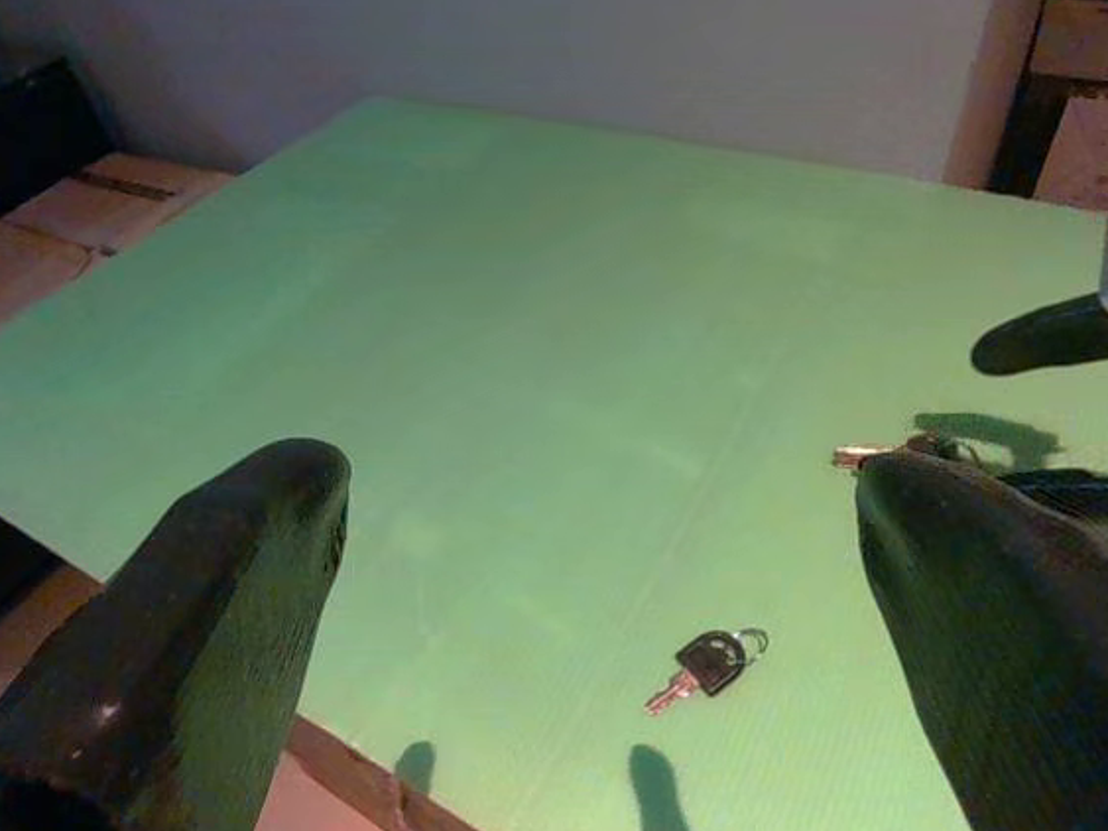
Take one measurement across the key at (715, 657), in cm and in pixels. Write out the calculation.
Physical size ≈ 5.2 cm
Edge pixels: (648, 711), (754, 628)
Size in pixels = √((754 - 648)² + (711 - 628)²) = 135 px
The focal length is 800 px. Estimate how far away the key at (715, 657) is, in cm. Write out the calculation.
Distance = focal length · physical size / size in pixels = 800 · 5.2 / 135 = 30.8 cm
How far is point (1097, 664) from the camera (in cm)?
6.0
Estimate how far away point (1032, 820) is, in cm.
6.8
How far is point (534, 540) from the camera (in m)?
0.337
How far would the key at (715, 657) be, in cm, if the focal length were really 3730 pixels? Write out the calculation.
Distance = focal length · physical size / size in pixels = 3730 · 5.2 / 135 = 143.7 cm
